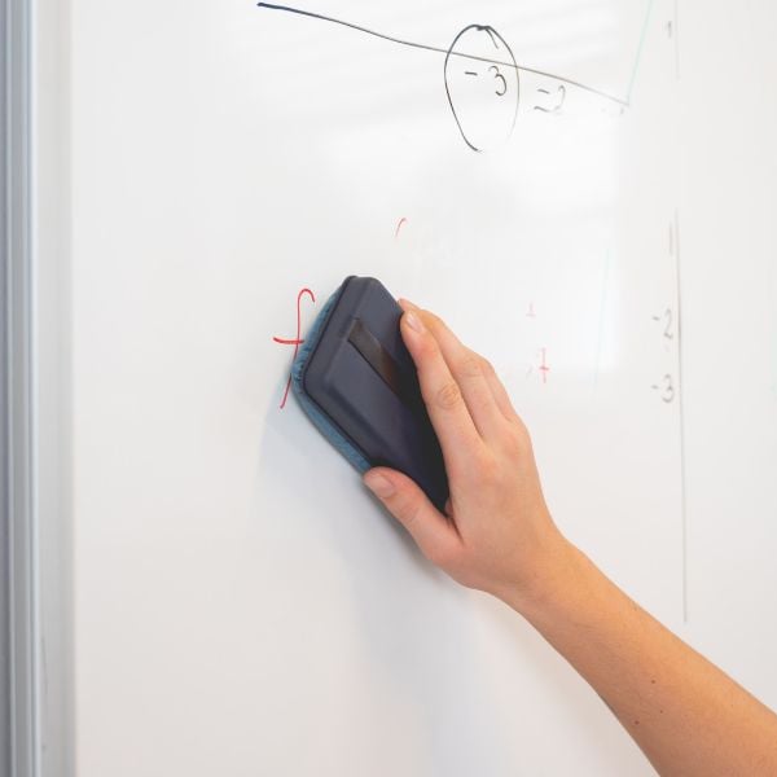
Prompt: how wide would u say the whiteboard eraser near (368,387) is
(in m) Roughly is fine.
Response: 0.06

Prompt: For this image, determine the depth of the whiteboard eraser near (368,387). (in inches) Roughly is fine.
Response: 25

